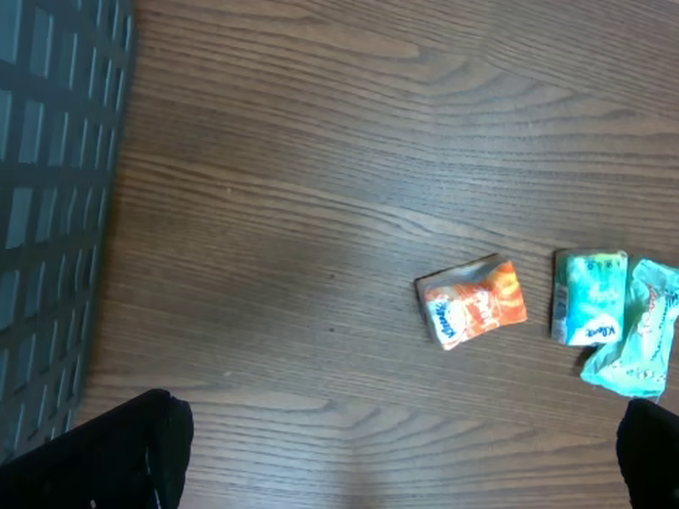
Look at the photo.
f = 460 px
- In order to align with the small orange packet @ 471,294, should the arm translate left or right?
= right
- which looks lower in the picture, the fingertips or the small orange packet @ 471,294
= the fingertips
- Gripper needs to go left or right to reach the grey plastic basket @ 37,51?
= left
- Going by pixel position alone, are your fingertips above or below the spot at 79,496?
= above
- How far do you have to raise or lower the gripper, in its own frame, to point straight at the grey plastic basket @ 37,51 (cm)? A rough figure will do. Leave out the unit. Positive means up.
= +7
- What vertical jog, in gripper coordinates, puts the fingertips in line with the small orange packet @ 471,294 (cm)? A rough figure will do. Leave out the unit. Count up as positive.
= -10
